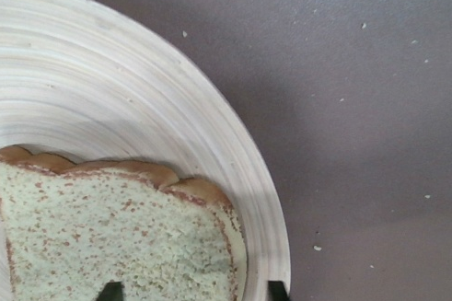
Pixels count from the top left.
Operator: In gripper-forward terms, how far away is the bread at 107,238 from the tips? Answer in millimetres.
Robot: 32
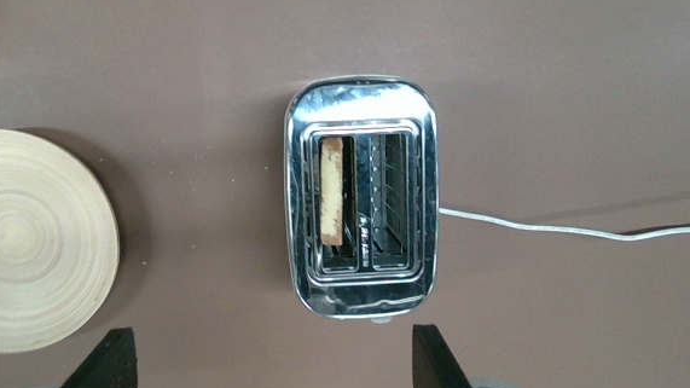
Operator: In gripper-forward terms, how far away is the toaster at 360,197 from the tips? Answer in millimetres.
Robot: 314
